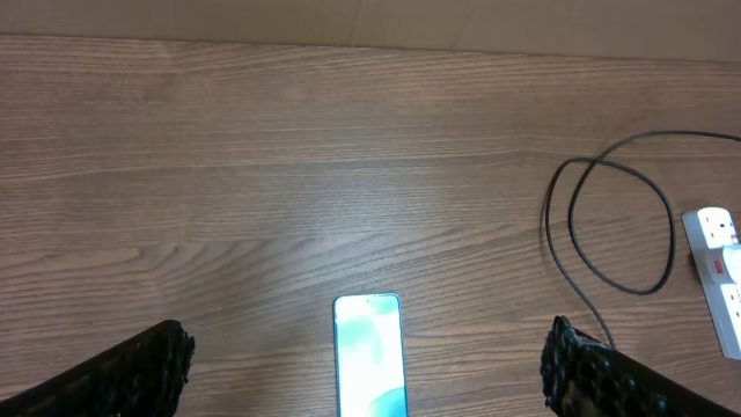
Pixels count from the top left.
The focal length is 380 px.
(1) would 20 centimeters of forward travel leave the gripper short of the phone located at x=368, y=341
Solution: Yes
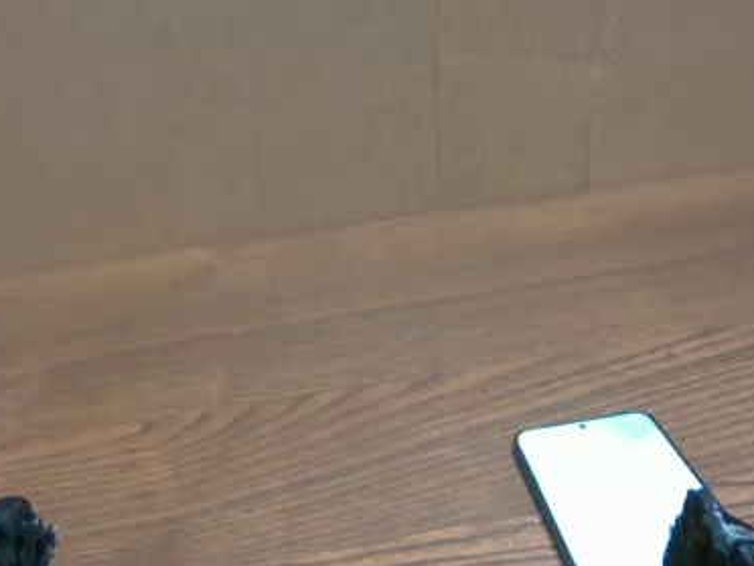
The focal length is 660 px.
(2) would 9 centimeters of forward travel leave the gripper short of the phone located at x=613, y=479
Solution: Yes
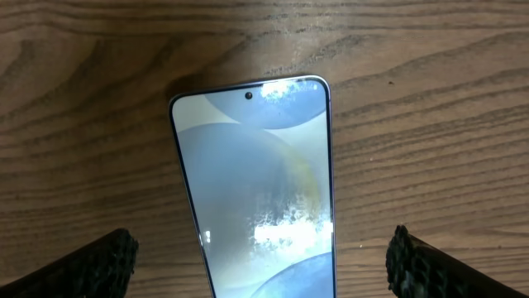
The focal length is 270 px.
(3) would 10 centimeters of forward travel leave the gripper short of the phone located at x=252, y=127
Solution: No
